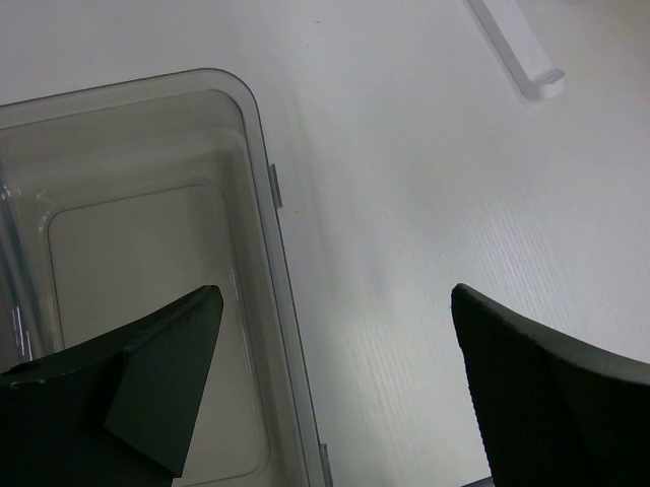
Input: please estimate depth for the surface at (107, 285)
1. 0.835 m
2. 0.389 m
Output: 2
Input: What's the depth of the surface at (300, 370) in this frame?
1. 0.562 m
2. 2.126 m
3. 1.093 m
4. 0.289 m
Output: 4
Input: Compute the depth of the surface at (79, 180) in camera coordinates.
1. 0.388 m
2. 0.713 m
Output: 1
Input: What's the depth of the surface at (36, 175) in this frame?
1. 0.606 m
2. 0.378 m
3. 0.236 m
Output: 2
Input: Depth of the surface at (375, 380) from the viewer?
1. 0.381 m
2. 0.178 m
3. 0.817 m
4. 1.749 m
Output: 1
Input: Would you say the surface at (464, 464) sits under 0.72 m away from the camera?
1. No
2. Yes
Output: 2
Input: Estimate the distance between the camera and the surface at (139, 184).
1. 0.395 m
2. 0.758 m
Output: 1
